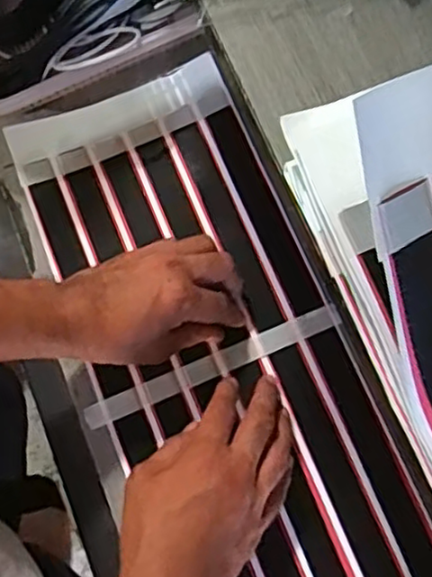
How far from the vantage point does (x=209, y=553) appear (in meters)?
0.44

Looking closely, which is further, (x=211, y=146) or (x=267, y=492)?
(x=211, y=146)

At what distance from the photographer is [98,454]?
1.843ft

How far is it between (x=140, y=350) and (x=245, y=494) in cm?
12.4

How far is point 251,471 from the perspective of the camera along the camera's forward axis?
0.47 metres

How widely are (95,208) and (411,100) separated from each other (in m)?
0.41

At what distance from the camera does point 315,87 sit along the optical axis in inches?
11.71

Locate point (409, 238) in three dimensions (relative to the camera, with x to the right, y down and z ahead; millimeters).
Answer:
(69, -18, 231)

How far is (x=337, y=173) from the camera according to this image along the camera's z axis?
0.25 m

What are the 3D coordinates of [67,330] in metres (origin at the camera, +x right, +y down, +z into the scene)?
(-0.105, 0.028, 0.466)

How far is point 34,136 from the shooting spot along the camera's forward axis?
1.899 feet

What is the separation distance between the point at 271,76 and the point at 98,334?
0.813 feet

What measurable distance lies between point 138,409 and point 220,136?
252 mm

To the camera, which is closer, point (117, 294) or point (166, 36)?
point (117, 294)

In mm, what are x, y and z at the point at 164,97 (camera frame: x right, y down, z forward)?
(-49, -179, 593)

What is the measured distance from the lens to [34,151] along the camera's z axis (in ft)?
1.89

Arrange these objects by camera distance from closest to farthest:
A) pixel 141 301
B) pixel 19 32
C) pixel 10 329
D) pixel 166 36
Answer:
pixel 10 329
pixel 141 301
pixel 166 36
pixel 19 32

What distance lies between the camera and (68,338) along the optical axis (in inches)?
18.46

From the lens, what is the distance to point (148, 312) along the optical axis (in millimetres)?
479

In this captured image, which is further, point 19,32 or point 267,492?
point 19,32

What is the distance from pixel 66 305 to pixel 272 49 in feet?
0.82

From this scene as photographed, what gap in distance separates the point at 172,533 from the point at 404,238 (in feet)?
0.93

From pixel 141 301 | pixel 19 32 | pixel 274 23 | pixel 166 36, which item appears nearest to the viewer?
pixel 274 23
